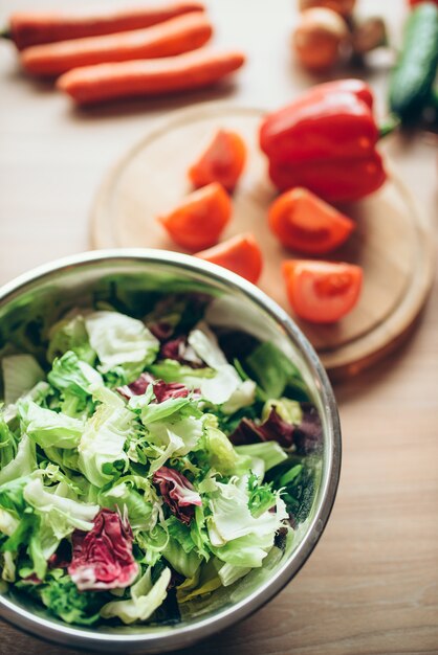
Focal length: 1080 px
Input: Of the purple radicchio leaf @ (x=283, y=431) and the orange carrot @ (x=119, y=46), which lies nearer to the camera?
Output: purple radicchio leaf
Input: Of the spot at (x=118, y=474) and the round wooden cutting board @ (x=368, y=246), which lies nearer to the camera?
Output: spot at (x=118, y=474)
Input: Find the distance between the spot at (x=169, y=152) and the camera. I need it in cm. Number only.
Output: 84.8
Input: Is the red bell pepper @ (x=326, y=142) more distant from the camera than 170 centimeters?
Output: no
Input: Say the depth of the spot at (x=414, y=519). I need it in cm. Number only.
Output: 73.5
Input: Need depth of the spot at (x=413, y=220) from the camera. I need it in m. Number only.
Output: 0.840
